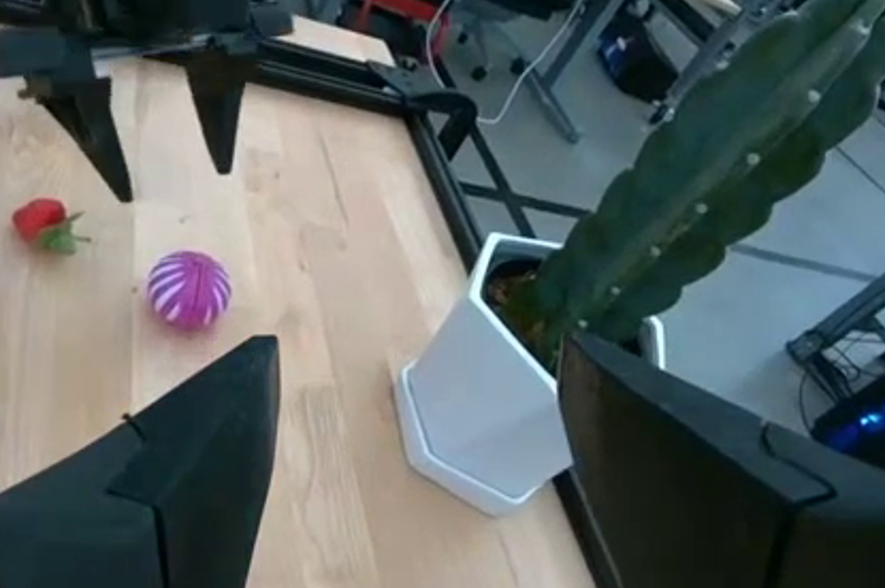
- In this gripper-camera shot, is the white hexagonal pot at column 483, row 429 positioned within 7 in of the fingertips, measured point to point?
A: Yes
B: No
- B
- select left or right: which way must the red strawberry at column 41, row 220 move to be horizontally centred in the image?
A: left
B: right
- B
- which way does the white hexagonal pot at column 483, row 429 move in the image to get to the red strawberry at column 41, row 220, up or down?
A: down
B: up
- B
